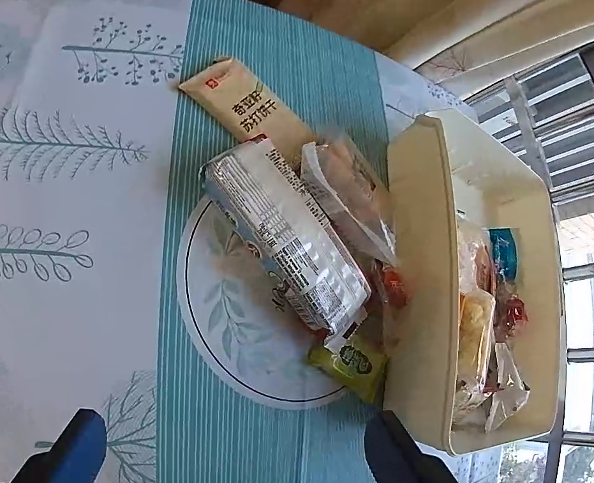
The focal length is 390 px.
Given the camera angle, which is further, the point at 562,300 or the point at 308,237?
the point at 562,300

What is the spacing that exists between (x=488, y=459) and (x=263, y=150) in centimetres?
46.4

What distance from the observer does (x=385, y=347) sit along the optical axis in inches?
13.17

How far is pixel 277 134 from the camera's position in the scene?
33.4 cm

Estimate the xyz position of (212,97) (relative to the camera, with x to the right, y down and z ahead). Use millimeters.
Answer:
(-66, -123, 311)

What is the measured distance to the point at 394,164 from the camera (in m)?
0.401

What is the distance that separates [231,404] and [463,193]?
388 mm

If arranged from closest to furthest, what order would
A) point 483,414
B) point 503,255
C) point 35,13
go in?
1. point 35,13
2. point 483,414
3. point 503,255

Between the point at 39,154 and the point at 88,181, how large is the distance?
1.77 inches

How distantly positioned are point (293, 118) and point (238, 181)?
0.108m

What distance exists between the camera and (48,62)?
258 millimetres

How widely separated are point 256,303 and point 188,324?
5.7cm

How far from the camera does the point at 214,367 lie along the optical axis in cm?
26.9

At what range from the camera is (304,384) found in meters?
0.304

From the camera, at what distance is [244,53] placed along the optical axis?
0.358m

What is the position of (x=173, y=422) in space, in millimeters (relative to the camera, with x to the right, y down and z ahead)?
(-84, 126, 244)

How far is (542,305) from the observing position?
0.434 metres

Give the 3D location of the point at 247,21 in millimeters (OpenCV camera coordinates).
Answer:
(-42, -240, 375)

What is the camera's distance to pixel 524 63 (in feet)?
1.407

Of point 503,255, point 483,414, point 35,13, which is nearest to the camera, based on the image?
point 35,13

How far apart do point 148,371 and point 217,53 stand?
0.289 meters

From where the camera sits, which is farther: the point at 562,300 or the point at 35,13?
the point at 562,300

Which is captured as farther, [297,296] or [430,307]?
[430,307]
